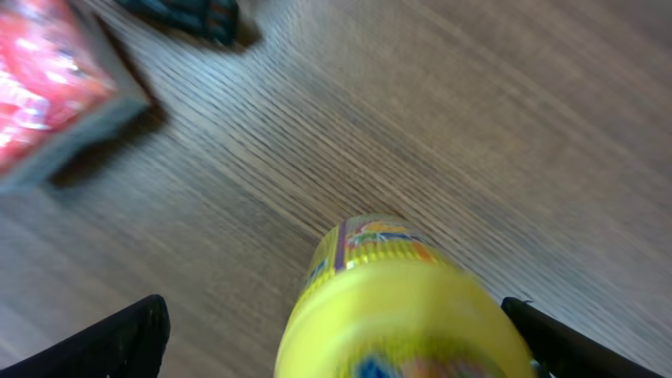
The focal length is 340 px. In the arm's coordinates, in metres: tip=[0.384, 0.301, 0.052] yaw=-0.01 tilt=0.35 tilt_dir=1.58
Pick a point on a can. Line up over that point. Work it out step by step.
Can: at (395, 318)
Going straight down, the gripper lands at: (332, 313)
Offset right in the picture ≈ 0.013 m
Offset up in the picture ≈ 0.012 m
Picture right, in the arm's axes = (cos(yaw), sin(yaw)) = (cos(-0.01), sin(-0.01)) = (1.000, -0.010)
Picture up, in the arm's axes = (-sin(yaw), cos(yaw)) = (0.010, 1.000)
Move = offset right × picture right + offset up × picture up = 0.013 × (1.000, -0.010) + 0.012 × (0.010, 1.000) = (0.013, 0.012) m
Target = tip + move = (0.384, 0.301) + (0.013, 0.012) = (0.397, 0.313) m
Length of the move = √(0.013² + 0.012²) = 0.018 m
Lined up already (within 0.02 m)? 0.018 < 0.02, so yes
